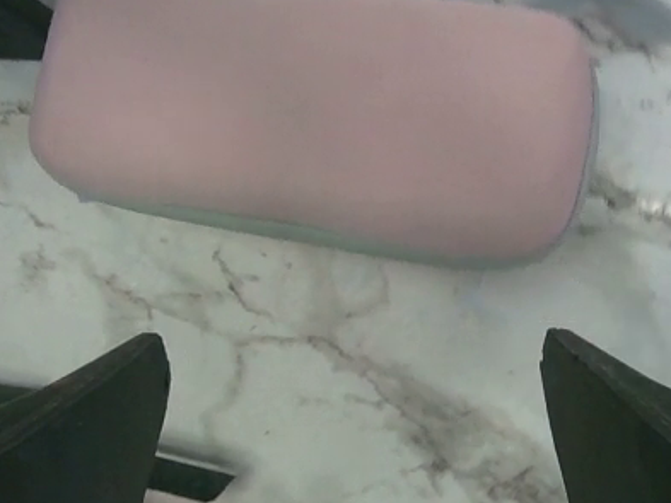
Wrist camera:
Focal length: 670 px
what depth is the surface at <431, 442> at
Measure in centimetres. I'd say 26.2 centimetres.
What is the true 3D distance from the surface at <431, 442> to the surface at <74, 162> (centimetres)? Looks like 16.5 centimetres.
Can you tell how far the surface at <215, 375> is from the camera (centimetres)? The surface at <215, 375> sits about 27.9 centimetres away.
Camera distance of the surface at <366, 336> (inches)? The camera is 10.3 inches from the surface at <366, 336>.
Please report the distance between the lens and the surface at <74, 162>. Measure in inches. I'd say 8.4 inches.
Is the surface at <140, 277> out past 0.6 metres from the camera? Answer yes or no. No
